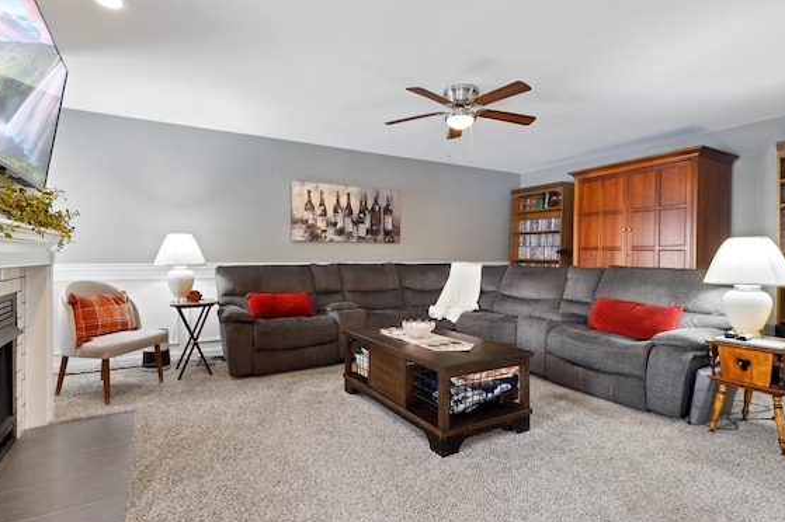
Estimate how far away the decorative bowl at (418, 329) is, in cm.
276.8
